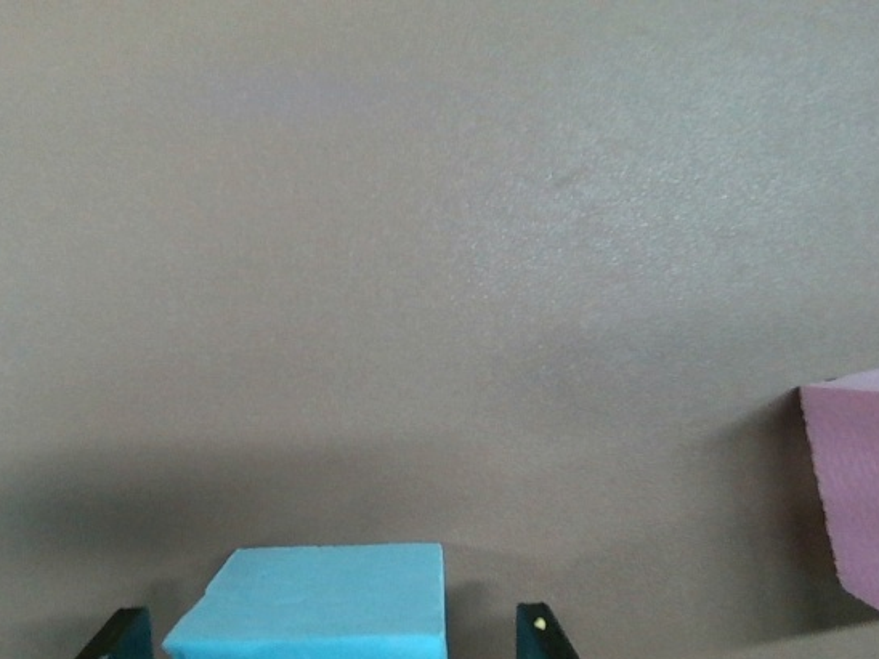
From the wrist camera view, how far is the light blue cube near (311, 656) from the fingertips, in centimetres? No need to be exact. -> About 4 centimetres.
